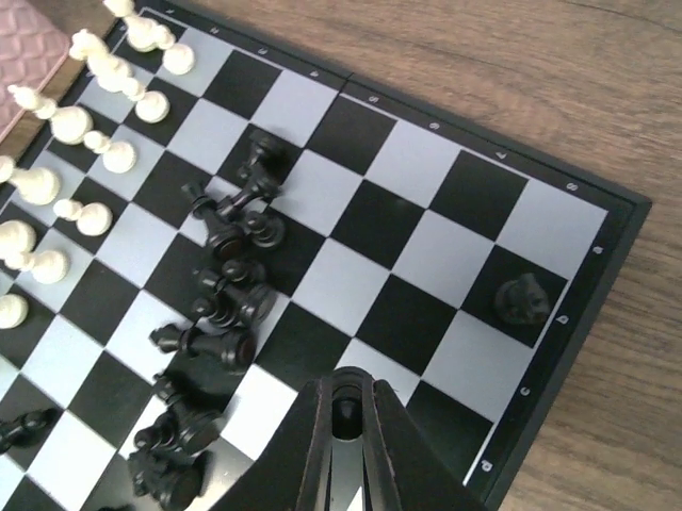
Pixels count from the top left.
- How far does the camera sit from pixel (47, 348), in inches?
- 7.6 in.
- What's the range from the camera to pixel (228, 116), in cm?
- The camera is 20.5 cm from pixel (228, 116).
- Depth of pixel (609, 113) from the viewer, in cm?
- It's about 19.2 cm away.
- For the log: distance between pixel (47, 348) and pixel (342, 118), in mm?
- About 176 mm, straight-line.
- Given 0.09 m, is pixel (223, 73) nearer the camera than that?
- No.
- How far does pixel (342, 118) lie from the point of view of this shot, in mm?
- 195 mm or so.
